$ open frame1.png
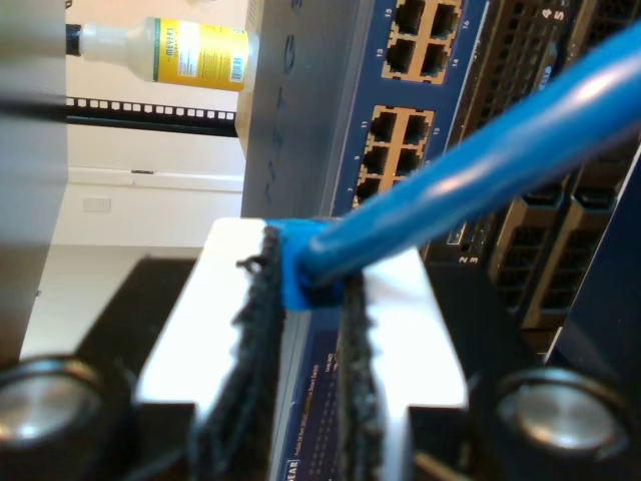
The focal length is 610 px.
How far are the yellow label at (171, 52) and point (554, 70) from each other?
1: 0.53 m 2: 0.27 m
1
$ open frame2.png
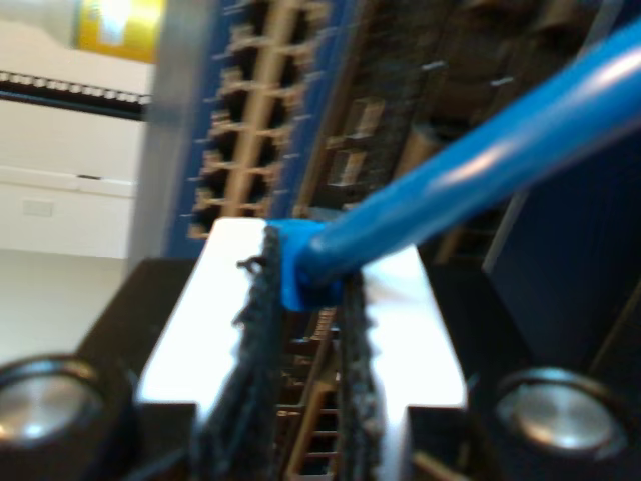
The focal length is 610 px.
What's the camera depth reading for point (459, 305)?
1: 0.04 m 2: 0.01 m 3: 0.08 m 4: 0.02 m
3
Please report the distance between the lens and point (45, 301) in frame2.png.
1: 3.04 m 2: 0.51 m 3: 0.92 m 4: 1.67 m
1
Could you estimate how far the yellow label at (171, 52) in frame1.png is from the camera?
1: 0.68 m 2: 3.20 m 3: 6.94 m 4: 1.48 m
1
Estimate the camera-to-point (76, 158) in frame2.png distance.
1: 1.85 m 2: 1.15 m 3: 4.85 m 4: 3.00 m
4
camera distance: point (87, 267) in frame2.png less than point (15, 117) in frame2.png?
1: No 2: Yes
1
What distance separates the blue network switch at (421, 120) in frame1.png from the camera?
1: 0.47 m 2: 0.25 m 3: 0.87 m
2
